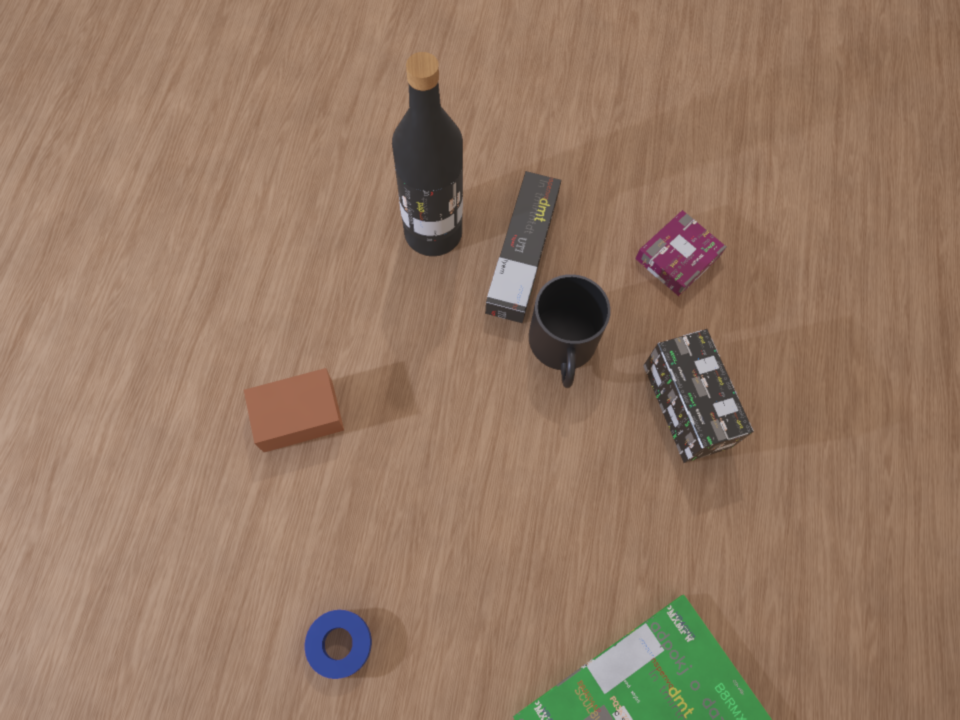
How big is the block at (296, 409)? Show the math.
Physical span ≈ 9.8 cm
Opposite edges: (250, 421), (336, 399)
Span in the image = √((336 - 250)² + (421 - 399)²) = 89 px
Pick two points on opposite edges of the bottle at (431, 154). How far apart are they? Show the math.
Physical span ≈ 7.2 cm
Opposite edges: (393, 154), (462, 154)
Span in the image = 462 - 393 = 69 px
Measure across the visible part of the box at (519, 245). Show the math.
Physical span ≈ 4.8 cm
Opposite edges: (504, 241), (541, 251)
Span in the image = √((541 - 504)² + (251 - 241)²) = 38 px
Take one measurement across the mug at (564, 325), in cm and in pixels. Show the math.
Physical span ≈ 11.3 cm
Opposite edges: (547, 365), (586, 278)
Span in the image = √((586 - 547)² + (365 - 278)²) = 95 px
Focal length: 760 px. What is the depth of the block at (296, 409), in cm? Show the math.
Distance = focal length · physical span / span in the image = 760 · 9.8 / 89 = 83.7 cm
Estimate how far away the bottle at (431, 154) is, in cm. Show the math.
Distance = focal length · physical span / span in the image = 760 · 7.2 / 69 = 79.3 cm
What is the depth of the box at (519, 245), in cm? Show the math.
Distance = focal length · physical span / span in the image = 760 · 4.8 / 38 = 96.0 cm
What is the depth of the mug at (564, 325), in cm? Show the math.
Distance = focal length · physical span / span in the image = 760 · 11.3 / 95 = 90.4 cm
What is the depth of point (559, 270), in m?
0.97
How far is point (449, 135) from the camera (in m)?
0.79
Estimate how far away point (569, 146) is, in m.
1.04
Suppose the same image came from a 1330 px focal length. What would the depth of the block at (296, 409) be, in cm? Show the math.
Distance = focal length · physical span / span in the image = 1330 · 9.8 / 89 = 146.4 cm
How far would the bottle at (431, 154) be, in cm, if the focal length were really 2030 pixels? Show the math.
Distance = focal length · physical span / span in the image = 2030 · 7.2 / 69 = 211.8 cm
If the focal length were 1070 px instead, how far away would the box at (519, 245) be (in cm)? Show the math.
Distance = focal length · physical span / span in the image = 1070 · 4.8 / 38 = 135.2 cm
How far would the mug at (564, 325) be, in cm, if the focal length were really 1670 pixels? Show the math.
Distance = focal length · physical span / span in the image = 1670 · 11.3 / 95 = 198.6 cm
